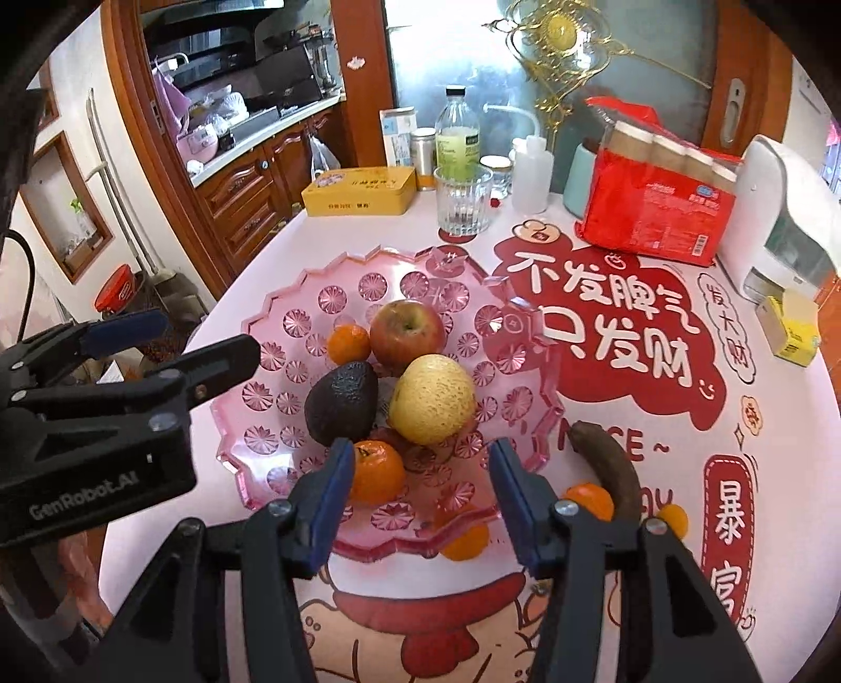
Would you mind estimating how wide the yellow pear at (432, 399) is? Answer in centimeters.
Around 6 centimeters
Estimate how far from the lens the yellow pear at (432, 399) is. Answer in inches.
Around 8 inches
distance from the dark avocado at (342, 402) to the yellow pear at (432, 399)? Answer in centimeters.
Around 7 centimeters
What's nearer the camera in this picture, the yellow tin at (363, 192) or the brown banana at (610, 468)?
The brown banana
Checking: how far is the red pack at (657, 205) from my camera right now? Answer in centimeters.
Around 32 centimeters
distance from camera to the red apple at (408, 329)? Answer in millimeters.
Around 261 millimeters
